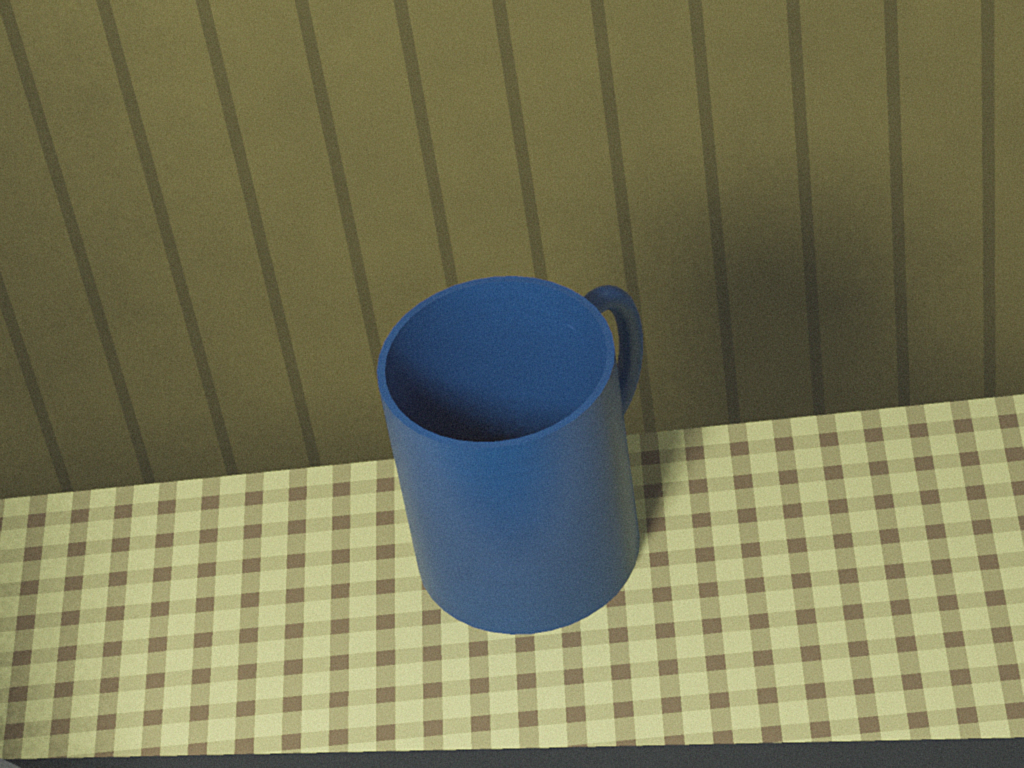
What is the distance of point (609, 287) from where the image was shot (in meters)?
1.197

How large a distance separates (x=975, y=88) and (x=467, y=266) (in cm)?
28.9

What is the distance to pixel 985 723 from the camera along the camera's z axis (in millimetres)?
1143

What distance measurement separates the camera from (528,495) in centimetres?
114.1

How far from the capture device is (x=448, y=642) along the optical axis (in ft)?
3.940

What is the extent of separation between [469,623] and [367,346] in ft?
1.624

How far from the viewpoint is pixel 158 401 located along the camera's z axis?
1708 mm

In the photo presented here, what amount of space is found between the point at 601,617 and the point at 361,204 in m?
0.460

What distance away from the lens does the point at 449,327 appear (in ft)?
3.910

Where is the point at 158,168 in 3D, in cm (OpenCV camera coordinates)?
(-18.5, -11.3, 158.2)

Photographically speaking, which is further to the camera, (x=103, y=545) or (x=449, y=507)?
(x=103, y=545)

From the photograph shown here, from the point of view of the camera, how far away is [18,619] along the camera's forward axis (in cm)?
123.6

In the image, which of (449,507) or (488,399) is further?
(488,399)

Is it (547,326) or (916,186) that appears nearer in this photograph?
(547,326)

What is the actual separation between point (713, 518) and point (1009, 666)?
0.460 feet

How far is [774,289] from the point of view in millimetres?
1659

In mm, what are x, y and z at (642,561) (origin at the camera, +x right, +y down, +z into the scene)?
(53, 72, 1218)
